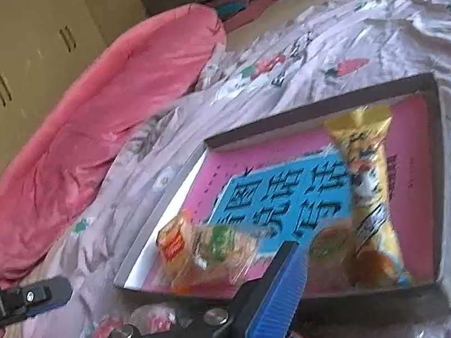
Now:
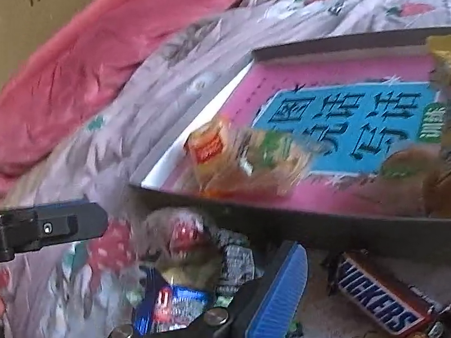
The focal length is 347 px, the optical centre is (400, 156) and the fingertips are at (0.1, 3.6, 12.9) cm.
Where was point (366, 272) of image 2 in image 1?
out of view
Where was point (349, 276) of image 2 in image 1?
out of view
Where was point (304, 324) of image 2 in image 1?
out of view
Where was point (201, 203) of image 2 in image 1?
[173, 297]
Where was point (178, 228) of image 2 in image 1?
[156, 322]
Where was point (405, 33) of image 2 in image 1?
[335, 100]
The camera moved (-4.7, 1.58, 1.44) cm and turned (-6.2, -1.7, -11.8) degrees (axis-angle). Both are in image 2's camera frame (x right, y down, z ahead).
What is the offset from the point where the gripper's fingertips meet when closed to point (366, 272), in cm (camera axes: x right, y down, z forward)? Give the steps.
Same point in image 1: out of view, so can't triangulate
Estimated depth ~ 16.3 cm
Right of the camera ~ -1.7 cm
Down from the camera ~ 5.7 cm
From the fingertips = (right, down, depth) - fingertips = (-1.7, 5.7, 16.3) - (0.1, 3.6, 12.9) = (-1.8, 2.1, 3.4) cm
Would closing now pinch that exact spot? no
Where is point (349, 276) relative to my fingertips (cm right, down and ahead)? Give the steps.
Same point in image 1: out of view, so can't triangulate
Estimated depth ~ 16.5 cm
Right of the camera ~ -2.6 cm
Down from the camera ~ 6.0 cm
From the fingertips = (right, down, depth) - fingertips = (-2.6, 6.0, 16.5) - (0.1, 3.6, 12.9) = (-2.7, 2.4, 3.6) cm
Would closing now pinch that exact spot? no
